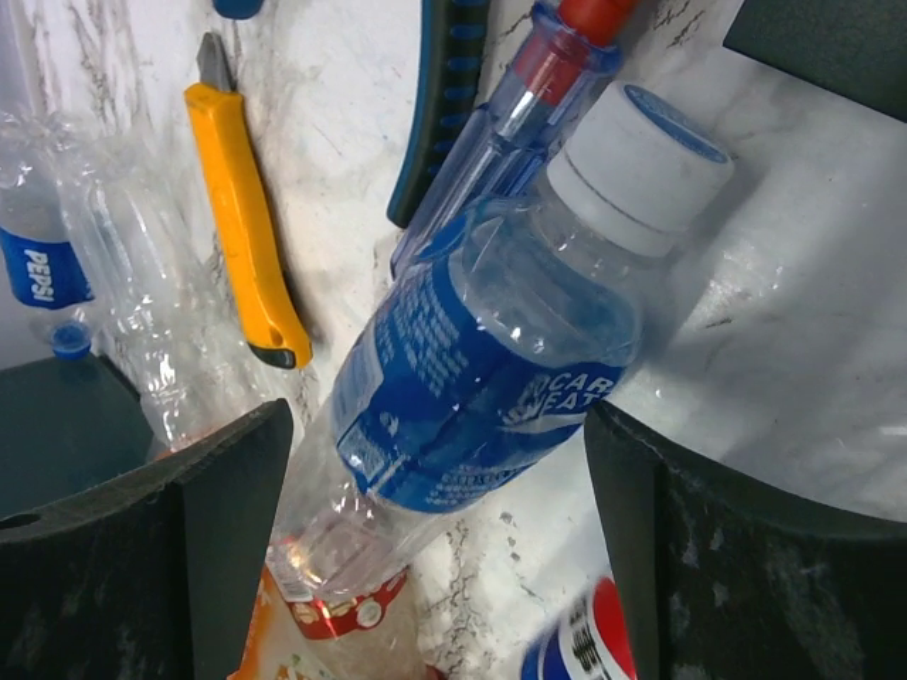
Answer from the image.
If the yellow handle at pixel [269, 319] and the bottle at pixel [512, 326] were slid sideways until both sat on one line of sight from the camera, which would be hidden behind the other, the bottle at pixel [512, 326] or the yellow handle at pixel [269, 319]?
A) the bottle
B) the yellow handle
B
Suppose the image is mirrored across its horizontal midline. Is the yellow handle at pixel [269, 319] then right or left of centre?
A) right
B) left
B
In a depth map from this camera where larger values mean farther, would the white cap at pixel [638, 170] have a smaller value than the label at pixel [46, 272]?
A) no
B) yes
B
Would the label at pixel [46, 272] be in the half of this photo touching the neighbouring image if the neighbour went on the right?
A) no
B) yes
A
If I drag the yellow handle at pixel [269, 319] straight toward the label at pixel [46, 272], which way does it move in the image, left or right?
A) right
B) left
B
Sorting items by how far they are from the camera, closest first, does the bottle at pixel [512, 326] come after the label at pixel [46, 272]?
A) no
B) yes
A
